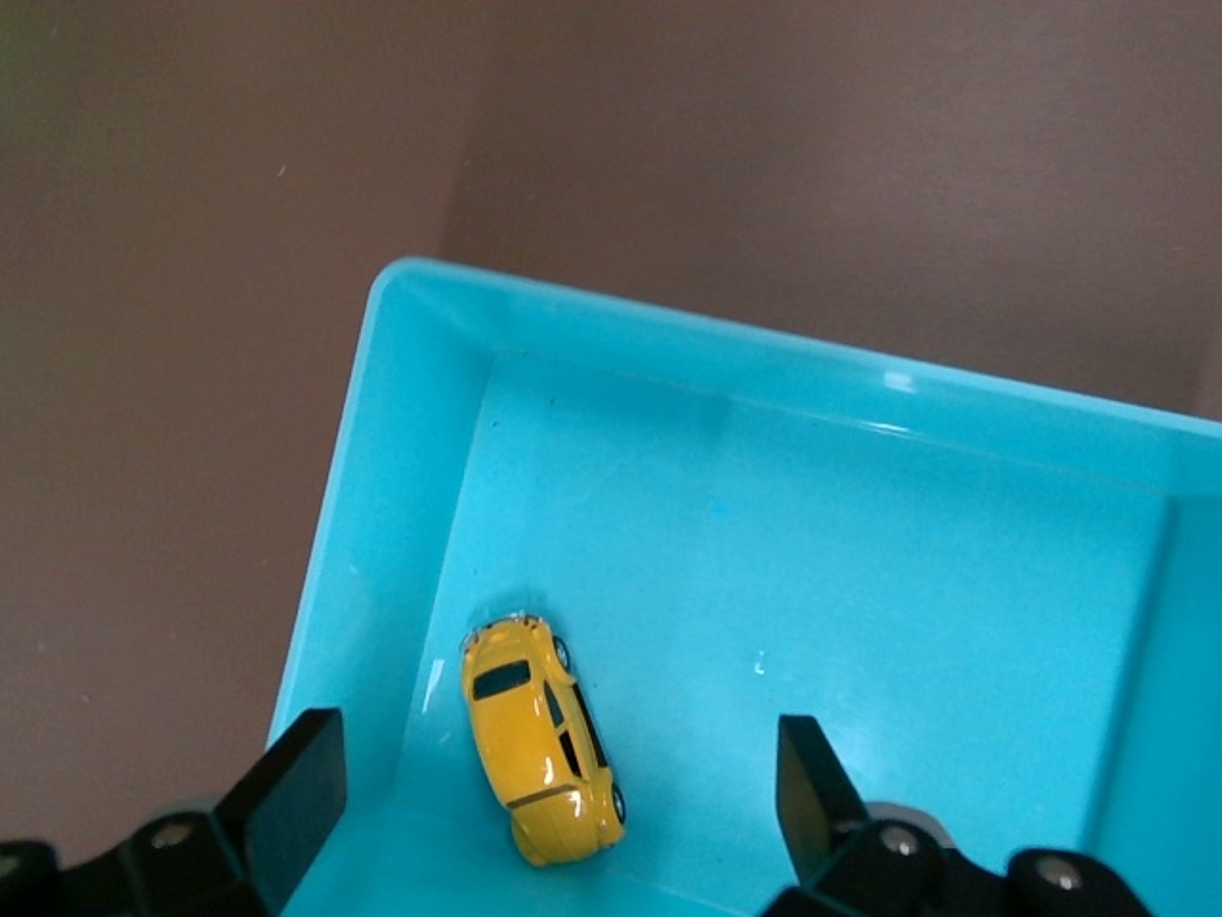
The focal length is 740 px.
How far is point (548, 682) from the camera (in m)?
0.308
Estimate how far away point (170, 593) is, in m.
0.367
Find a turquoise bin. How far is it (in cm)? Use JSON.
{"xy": [957, 564], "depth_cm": 30.9}
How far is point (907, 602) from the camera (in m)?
0.312
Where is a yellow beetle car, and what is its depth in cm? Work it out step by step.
Location: (537, 740)
Edges: (492, 623), (581, 857)
Apparent size = √((581 − 492)² + (857 − 623)²) = 250 px
Actual size ≈ 10.4 cm
Depth = focal length × actual size / apparent size = 740 × 10.4 / 250 = 30.8 cm
